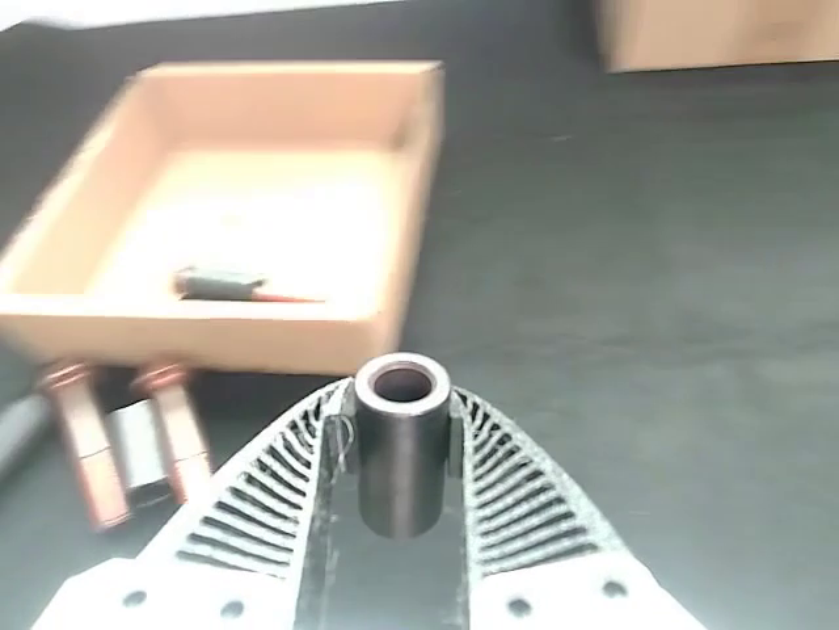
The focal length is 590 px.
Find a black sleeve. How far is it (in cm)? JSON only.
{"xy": [400, 440], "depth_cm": 11.3}
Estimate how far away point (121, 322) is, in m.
0.224
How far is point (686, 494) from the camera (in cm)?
20.1
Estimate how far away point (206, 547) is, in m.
0.082
